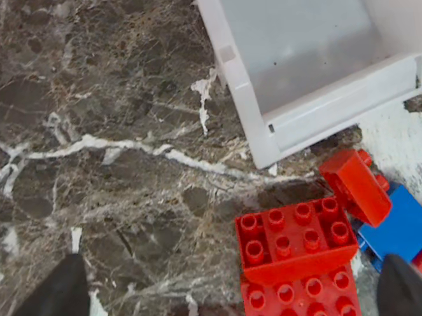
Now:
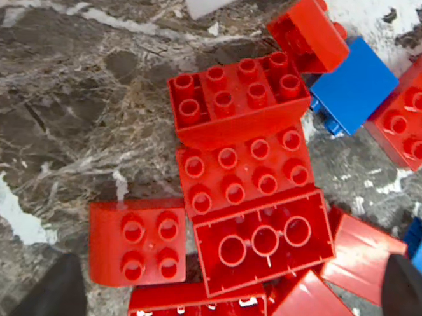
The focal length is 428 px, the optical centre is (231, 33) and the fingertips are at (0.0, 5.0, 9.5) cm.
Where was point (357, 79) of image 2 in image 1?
[399, 229]
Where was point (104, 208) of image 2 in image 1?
out of view
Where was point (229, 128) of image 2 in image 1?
[287, 268]
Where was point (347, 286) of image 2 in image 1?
out of view
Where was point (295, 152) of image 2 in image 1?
[345, 292]
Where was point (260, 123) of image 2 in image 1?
[314, 265]
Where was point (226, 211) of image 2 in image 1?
out of view
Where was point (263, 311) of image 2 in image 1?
out of view
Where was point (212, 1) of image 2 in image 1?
[273, 156]
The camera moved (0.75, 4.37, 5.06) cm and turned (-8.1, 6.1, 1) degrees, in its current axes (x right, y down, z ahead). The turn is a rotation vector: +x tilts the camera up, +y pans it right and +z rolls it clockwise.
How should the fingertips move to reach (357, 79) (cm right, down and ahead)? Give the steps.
In image 1: (399, 229)
Lens distortion: small, but non-square pixels can throw off triangulation
Depth by eye ≈ 22.0 cm
Right of the camera ≈ 6.5 cm
Down from the camera ≈ 2.2 cm
From the fingertips = (right, down, depth) - fingertips = (6.5, 2.2, 22.0) - (0.0, 5.0, 9.5) = (6.5, -2.8, 12.5) cm
Between the fingers? no
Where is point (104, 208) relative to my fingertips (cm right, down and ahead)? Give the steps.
In image 1: out of view, so can't triangulate
Depth by eye ≈ 20.4 cm
Right of the camera ≈ -6.0 cm
Down from the camera ≈ 7.8 cm
From the fingertips = (right, down, depth) - fingertips = (-6.0, 7.8, 20.4) - (0.0, 5.0, 9.5) = (-6.0, 2.8, 10.9) cm
Between the fingers? no
